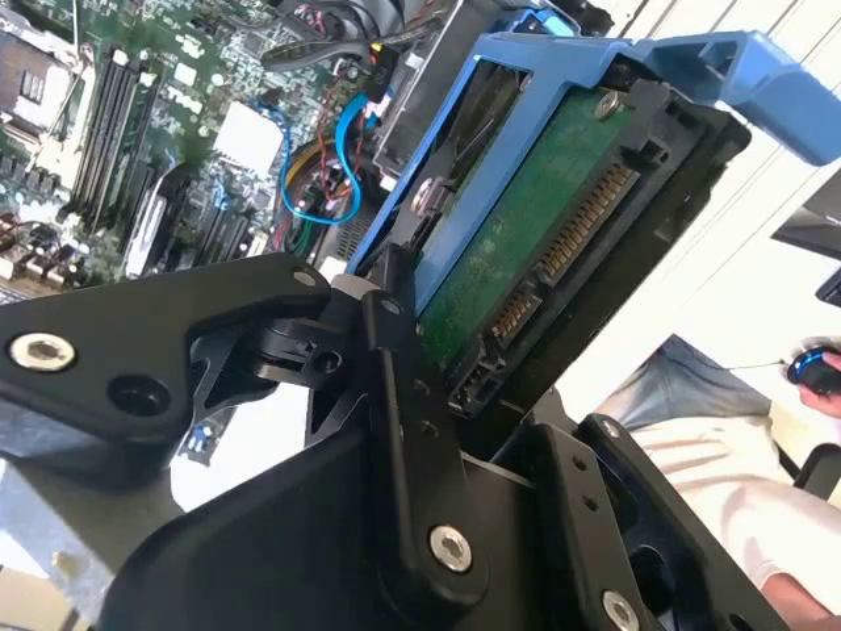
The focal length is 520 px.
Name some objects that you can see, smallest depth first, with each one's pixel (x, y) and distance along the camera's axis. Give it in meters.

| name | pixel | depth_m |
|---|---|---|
| blue cable | [352, 109] | 0.316 |
| green motherboard | [100, 100] | 0.393 |

